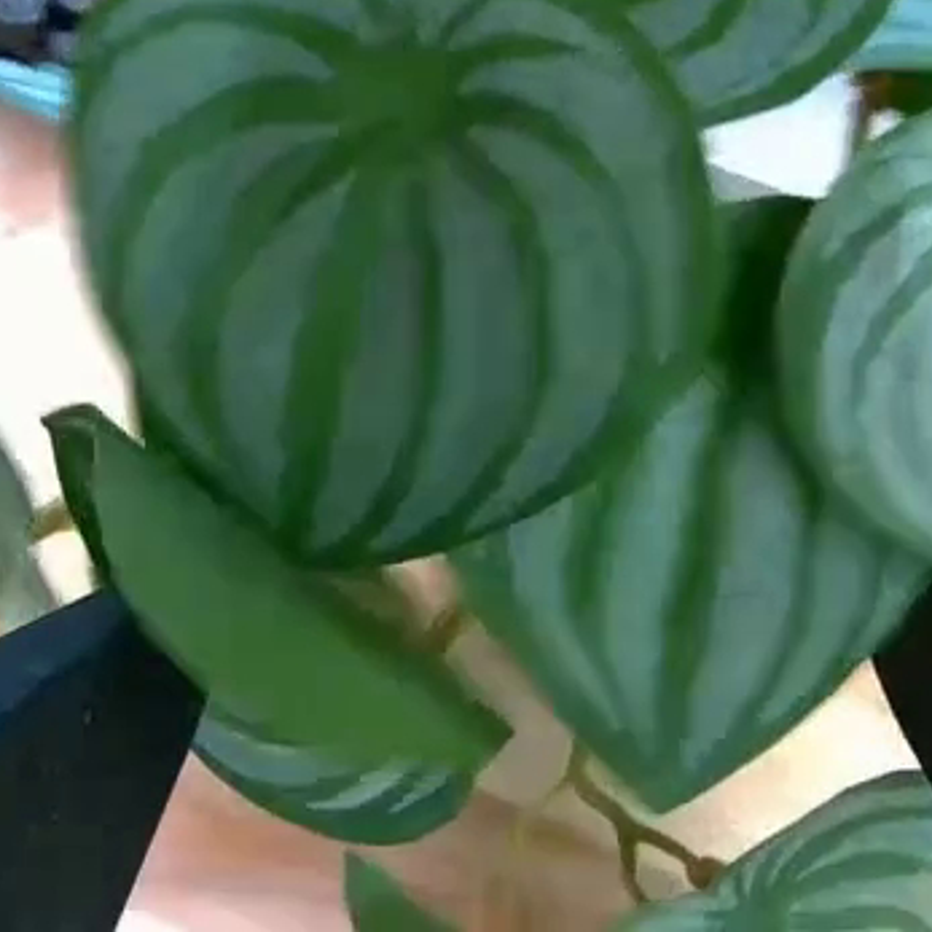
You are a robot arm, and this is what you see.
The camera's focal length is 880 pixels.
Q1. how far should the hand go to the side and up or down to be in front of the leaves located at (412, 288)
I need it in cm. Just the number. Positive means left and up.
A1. [1.6, 4.4]

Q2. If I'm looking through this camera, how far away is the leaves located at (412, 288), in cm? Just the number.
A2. 6.6

